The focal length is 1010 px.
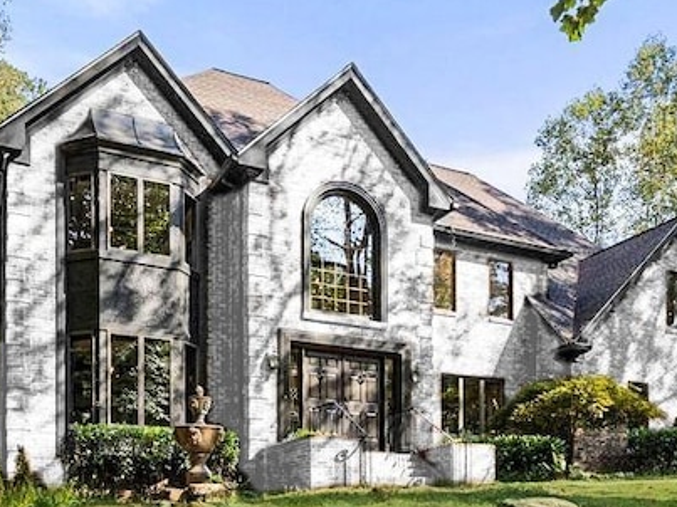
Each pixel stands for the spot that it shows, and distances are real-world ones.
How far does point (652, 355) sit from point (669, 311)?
4.83 feet

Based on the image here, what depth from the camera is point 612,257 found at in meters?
26.3

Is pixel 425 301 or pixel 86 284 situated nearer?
pixel 86 284

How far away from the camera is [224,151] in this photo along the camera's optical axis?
19983 millimetres

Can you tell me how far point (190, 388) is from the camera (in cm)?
1902

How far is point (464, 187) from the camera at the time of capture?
2707 cm

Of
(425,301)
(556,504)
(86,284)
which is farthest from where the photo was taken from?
(425,301)

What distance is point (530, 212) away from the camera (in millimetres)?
27600

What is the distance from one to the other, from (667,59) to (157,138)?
26.3 meters

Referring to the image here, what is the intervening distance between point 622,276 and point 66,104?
45.1ft

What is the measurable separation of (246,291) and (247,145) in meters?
2.76

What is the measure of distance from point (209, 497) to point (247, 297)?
4388mm

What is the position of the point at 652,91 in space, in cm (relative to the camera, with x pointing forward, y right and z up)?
(3888, 1224, 632)

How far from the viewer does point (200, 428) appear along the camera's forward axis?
1600 cm

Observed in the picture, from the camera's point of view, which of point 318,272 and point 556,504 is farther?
point 318,272

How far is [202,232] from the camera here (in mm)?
19771

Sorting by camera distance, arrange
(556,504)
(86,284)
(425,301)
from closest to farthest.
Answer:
1. (556,504)
2. (86,284)
3. (425,301)

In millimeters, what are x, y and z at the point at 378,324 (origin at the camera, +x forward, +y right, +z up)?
(20368, 817, -1443)

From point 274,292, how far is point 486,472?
518 cm

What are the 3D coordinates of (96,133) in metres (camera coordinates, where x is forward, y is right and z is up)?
(18.04, -4.24, 2.11)

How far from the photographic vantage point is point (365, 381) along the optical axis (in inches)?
811

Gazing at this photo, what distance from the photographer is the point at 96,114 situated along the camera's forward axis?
18.6 meters

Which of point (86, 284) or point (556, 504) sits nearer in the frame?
point (556, 504)
